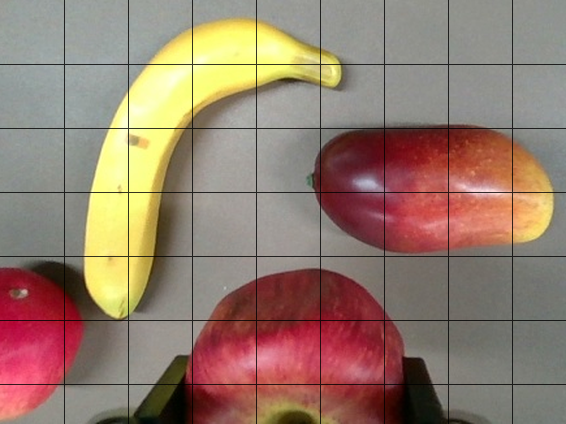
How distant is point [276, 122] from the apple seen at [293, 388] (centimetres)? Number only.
18.5
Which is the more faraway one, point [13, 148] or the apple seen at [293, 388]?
point [13, 148]
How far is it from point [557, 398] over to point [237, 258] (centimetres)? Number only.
21.3
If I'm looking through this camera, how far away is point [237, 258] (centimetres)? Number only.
30.5
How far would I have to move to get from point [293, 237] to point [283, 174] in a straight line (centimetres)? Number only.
3.7
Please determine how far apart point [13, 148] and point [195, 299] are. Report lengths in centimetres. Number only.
14.0
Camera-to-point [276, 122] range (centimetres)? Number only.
28.9
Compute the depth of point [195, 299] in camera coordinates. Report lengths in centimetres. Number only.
31.3
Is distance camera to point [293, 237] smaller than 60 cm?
yes
